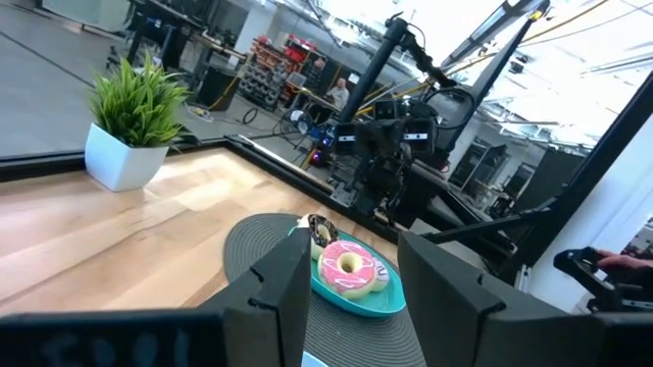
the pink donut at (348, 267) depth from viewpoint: 49.1 cm
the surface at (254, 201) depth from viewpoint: 62.3 cm
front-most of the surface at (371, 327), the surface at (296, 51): The surface at (371, 327)
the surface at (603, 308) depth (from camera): 63.8 cm
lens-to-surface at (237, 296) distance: 6.3 cm
